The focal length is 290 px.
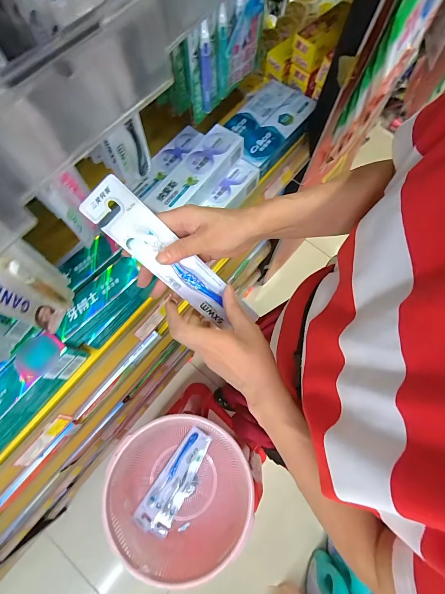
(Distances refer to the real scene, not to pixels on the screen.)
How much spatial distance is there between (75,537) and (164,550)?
773mm

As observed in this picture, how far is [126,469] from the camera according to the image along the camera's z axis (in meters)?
0.723

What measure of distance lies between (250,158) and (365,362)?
1.397 ft

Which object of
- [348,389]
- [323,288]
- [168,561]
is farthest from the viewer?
[168,561]

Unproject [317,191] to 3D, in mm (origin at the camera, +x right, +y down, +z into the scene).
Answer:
(108, -119, 331)

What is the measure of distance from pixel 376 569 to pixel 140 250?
0.361 metres

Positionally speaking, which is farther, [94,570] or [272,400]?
[94,570]

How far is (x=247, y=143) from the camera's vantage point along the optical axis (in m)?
0.529

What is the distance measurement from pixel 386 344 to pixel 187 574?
0.696 metres

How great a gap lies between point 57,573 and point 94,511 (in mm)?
505

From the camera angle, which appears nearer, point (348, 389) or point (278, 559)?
point (348, 389)

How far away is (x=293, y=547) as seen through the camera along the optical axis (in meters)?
1.060

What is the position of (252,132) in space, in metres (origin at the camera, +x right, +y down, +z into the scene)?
(0.056, -0.300, 0.537)

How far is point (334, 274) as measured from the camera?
0.369m

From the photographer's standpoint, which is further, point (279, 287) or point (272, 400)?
point (279, 287)

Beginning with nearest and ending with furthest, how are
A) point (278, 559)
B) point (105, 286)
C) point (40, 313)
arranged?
point (40, 313), point (105, 286), point (278, 559)

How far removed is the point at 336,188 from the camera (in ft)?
1.086

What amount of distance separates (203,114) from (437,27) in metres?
0.404

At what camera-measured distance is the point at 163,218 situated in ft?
0.995

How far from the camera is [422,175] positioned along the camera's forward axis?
0.217m

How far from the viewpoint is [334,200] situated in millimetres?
332

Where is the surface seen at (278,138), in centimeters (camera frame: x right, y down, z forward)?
(10.1, -28.8, 53.3)

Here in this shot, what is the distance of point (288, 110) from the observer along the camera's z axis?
21.89 inches
